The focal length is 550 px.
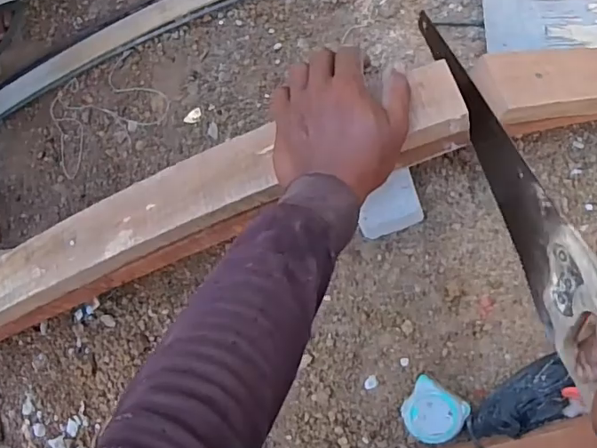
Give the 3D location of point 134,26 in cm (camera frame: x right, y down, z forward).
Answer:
(-23.4, -25.4, 68.1)

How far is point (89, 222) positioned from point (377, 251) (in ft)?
1.009

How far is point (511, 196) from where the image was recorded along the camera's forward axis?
1.479ft

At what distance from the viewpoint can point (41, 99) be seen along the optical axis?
2.369 ft

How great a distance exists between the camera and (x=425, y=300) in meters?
0.584

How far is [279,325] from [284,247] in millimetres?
56

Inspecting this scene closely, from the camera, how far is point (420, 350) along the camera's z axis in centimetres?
58.2

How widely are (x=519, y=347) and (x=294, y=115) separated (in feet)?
1.164

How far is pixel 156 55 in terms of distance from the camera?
26.76 inches

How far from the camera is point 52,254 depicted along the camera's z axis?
52.4 centimetres

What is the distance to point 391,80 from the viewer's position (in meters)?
0.427

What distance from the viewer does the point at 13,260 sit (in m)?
0.540

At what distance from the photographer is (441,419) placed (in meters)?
0.536

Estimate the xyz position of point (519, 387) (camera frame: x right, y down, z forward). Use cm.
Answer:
(22.4, 17.3, 52.0)

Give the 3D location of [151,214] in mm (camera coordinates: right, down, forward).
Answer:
(-137, -9, 493)
